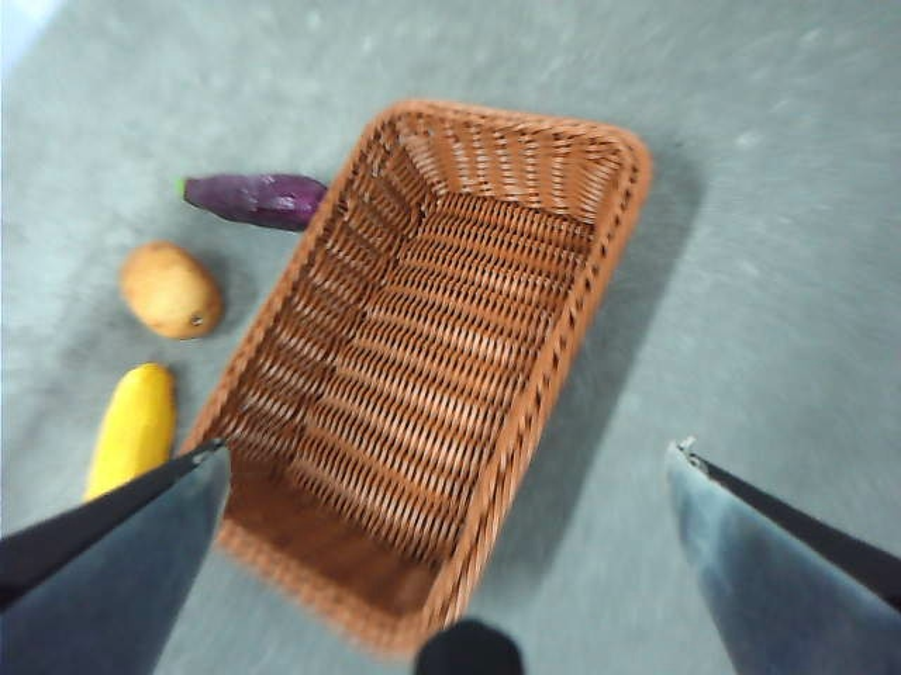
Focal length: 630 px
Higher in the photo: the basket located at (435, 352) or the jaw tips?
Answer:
the basket located at (435, 352)
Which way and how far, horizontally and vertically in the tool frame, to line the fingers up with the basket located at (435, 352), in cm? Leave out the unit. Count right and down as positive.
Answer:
(-1.5, 8.0)
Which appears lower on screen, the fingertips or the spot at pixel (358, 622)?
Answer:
the spot at pixel (358, 622)
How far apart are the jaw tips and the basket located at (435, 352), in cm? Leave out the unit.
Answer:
26.1
